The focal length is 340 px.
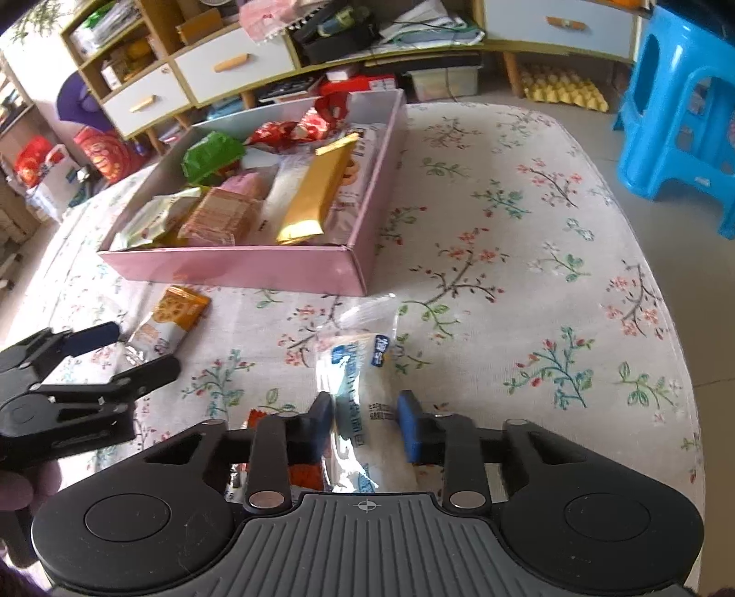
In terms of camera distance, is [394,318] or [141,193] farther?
[141,193]

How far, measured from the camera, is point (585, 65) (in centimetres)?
79.8

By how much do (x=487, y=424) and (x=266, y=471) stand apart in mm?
121

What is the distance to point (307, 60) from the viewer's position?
0.779m

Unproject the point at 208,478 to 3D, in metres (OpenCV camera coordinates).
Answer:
(-0.035, 0.036, 0.063)

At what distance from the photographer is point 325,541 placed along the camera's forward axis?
0.152 ft

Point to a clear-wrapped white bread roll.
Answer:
(362, 367)

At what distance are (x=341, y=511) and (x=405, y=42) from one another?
39.05 inches

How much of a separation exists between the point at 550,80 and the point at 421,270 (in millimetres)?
1081

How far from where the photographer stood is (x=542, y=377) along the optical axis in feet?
0.520

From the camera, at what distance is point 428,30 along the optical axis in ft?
2.120

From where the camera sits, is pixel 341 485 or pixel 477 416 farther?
pixel 477 416

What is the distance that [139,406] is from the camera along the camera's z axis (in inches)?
7.87

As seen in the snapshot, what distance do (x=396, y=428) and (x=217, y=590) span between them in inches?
3.72

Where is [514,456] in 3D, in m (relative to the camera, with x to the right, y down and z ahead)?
(0.034, 0.033, 0.071)

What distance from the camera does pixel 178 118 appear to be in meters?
0.921

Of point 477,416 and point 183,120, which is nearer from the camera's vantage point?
point 477,416

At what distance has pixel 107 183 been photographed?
119.1cm
